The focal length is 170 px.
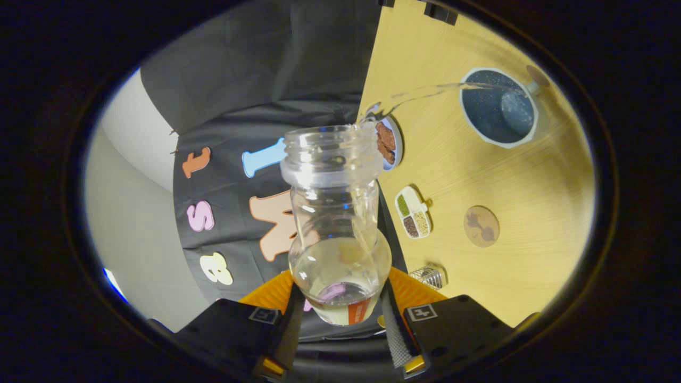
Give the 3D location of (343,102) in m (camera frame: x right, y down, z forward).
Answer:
(-0.011, -0.646, 0.890)

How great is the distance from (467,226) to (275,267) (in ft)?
2.580

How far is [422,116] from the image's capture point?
0.299 m

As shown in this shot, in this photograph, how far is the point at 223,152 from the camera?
2.835 ft

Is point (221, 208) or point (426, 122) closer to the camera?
point (426, 122)

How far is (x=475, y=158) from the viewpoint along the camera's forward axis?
20.7 cm

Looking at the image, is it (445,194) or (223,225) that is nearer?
(445,194)

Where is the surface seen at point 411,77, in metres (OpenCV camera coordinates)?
(0.142, -0.296, 0.265)

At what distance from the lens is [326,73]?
70.5cm

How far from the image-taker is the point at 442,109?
0.235 m

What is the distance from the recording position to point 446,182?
0.969ft

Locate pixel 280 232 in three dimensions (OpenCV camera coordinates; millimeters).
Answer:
(-295, 178, 746)

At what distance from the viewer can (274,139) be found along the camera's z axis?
85.6 centimetres

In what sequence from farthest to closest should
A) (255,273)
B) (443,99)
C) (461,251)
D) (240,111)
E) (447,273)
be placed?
(240,111) > (255,273) > (447,273) > (461,251) > (443,99)

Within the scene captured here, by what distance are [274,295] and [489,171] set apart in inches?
11.72

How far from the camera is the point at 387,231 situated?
730 mm

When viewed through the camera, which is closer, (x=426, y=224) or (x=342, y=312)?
(x=342, y=312)

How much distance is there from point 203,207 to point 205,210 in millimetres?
32

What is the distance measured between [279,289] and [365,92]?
0.650 m

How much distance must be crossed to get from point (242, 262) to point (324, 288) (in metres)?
0.887

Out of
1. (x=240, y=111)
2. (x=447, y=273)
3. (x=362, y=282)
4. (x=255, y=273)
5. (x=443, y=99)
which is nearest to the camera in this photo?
(x=362, y=282)

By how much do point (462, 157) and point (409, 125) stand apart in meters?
0.171

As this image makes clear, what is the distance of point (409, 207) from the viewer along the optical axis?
0.440 metres
